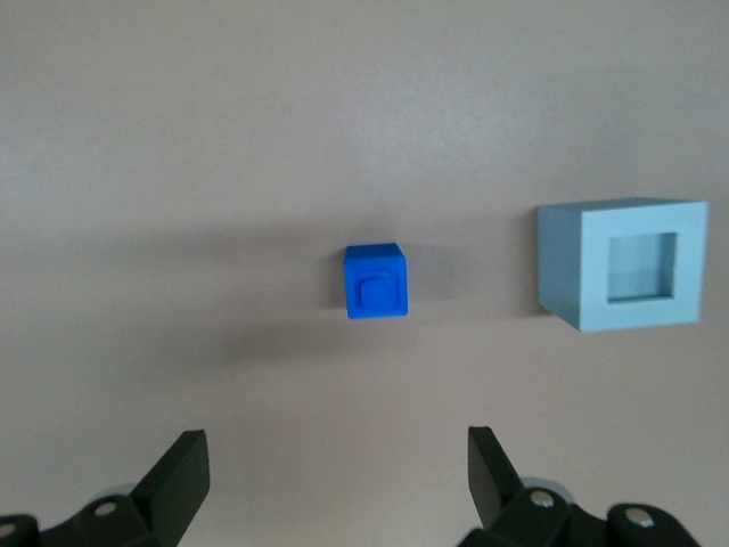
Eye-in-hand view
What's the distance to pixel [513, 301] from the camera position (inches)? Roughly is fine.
Depth: 16 inches.
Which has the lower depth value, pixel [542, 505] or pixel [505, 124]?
Closer: pixel [542, 505]
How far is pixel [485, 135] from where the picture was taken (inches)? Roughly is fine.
I'd estimate 14 inches.
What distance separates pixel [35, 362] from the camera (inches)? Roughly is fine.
I'd say 15 inches.
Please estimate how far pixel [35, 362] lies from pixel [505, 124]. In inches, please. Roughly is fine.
Roughly 18 inches.
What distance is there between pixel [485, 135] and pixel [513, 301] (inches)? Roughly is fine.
Looks like 6 inches.
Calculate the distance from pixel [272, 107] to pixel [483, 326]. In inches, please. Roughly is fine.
About 10 inches apart.
